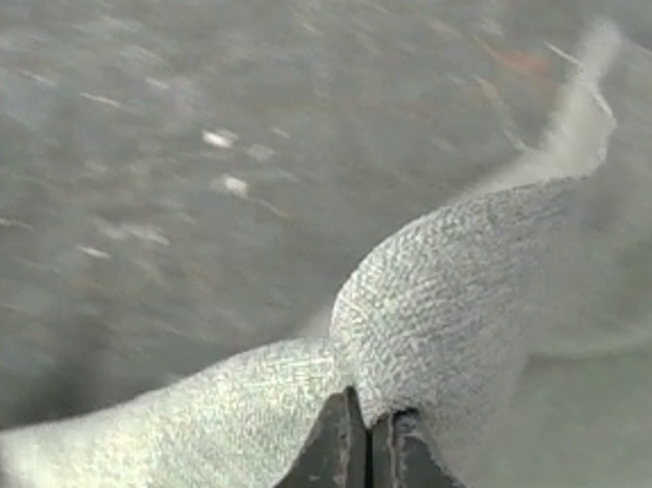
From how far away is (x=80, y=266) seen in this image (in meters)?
0.454

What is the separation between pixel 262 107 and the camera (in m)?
0.443

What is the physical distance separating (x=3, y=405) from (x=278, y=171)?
6.45 inches

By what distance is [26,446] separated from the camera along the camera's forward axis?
407mm

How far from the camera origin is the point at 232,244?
42.8 cm

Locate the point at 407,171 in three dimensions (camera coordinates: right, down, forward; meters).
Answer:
(0.034, -0.029, 0.407)

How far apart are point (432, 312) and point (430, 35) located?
0.937ft

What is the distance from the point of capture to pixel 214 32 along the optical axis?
46.5 centimetres

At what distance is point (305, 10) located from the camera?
45.0 cm

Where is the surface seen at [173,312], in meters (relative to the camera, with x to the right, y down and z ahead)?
(-0.065, 0.030, 0.429)

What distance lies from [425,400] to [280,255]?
0.276 meters

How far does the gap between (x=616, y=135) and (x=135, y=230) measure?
21.4 cm

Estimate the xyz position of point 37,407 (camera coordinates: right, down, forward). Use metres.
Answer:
(-0.128, 0.073, 0.441)

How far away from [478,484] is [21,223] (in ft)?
0.826

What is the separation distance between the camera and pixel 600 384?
352mm

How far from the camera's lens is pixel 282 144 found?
0.433 m

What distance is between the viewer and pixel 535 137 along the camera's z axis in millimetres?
391
